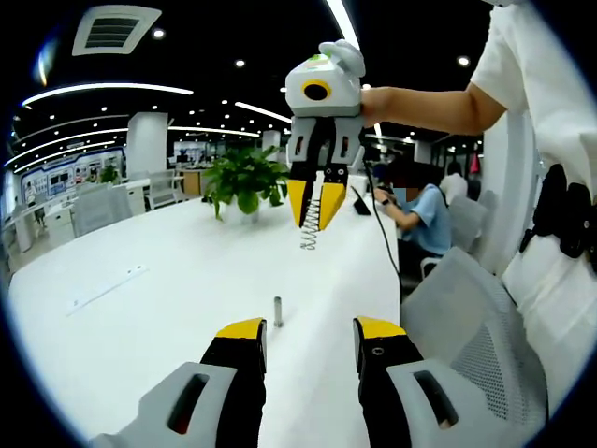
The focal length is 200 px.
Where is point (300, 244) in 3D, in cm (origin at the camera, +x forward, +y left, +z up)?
(61.3, -0.7, -6.4)

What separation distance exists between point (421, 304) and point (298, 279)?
26.6 cm

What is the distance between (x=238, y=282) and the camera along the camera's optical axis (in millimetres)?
404

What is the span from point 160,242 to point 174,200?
8.722ft

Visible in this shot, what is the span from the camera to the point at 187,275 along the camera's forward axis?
406 mm

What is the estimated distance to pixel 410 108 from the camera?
22.2 cm

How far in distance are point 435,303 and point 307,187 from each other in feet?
0.921

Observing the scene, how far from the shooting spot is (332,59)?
142 mm

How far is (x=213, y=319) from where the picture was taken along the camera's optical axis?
0.294m

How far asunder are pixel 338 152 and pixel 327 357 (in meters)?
0.271

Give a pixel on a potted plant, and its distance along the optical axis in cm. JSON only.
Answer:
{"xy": [244, 180], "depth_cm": 64.5}

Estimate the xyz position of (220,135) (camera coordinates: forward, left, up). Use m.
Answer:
(5.677, 2.584, 2.917)

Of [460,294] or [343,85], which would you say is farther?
[460,294]

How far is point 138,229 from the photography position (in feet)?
2.110

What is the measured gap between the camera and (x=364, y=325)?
0.090 meters

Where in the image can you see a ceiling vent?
[114,29]

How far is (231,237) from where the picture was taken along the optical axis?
0.637m

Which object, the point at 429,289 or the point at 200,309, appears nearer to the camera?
the point at 429,289

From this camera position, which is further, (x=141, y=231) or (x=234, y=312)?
(x=141, y=231)
